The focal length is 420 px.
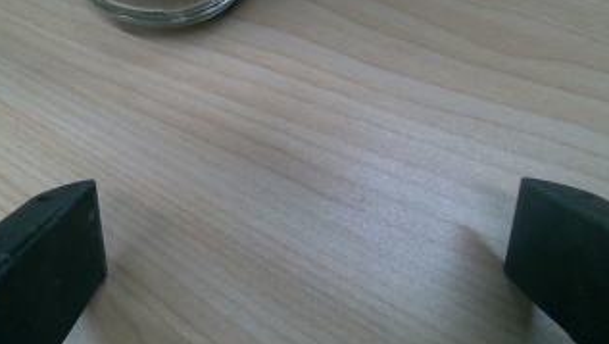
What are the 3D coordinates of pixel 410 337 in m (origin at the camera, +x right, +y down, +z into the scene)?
(0.022, 0.035, 0.093)

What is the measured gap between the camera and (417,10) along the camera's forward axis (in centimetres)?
13.6

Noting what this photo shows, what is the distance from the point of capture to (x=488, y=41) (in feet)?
0.433

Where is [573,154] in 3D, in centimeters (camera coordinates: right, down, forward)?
(7.0, -0.5, 11.6)

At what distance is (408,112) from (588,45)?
0.063m

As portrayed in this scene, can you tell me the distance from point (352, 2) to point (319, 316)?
0.318ft

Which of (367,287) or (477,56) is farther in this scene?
(477,56)

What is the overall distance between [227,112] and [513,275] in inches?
3.13

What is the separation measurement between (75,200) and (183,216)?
0.034m

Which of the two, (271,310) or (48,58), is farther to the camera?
(48,58)

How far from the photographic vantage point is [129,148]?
4.21 inches

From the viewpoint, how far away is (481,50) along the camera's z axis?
13.0 centimetres

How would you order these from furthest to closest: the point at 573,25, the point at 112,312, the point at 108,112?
the point at 573,25
the point at 108,112
the point at 112,312

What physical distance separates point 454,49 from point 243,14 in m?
0.066

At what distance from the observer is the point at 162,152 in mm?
107

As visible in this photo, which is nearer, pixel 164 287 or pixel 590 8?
pixel 164 287

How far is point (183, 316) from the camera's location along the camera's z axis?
0.297 ft

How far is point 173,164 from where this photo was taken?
106 mm

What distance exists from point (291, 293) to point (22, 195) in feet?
0.235

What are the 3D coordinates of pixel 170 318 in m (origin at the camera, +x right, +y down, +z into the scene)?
(-0.030, 0.032, 0.090)

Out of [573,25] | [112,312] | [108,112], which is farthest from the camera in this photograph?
[573,25]

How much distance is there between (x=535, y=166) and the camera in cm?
11.4

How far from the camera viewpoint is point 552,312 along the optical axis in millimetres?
78
